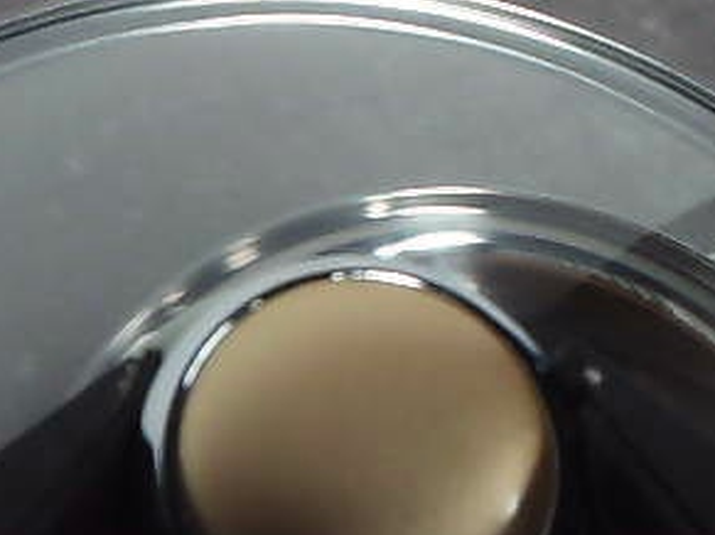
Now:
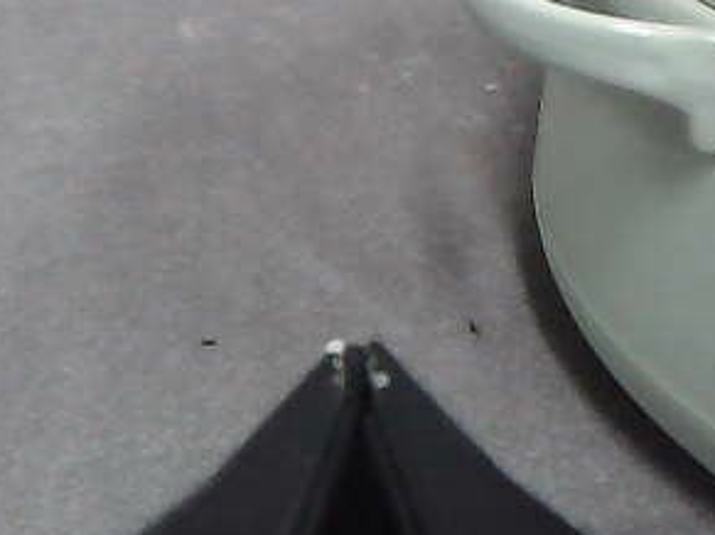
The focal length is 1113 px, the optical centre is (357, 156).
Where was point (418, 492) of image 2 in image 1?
on the gripper
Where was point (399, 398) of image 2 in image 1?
on the gripper
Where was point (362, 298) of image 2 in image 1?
out of view
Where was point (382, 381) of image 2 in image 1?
on the gripper
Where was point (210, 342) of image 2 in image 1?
out of view
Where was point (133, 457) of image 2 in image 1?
out of view
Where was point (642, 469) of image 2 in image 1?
out of view
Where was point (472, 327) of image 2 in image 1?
out of view
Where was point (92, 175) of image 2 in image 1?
out of view
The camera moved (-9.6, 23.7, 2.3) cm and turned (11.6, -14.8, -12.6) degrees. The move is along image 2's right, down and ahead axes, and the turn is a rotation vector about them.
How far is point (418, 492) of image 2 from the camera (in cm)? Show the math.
In image 1: it moves with the camera, so can't triangulate
Depth by eye ≈ 9.3 cm
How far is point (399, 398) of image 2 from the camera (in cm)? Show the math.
In image 1: it moves with the camera, so can't triangulate
Depth by eye ≈ 11.2 cm
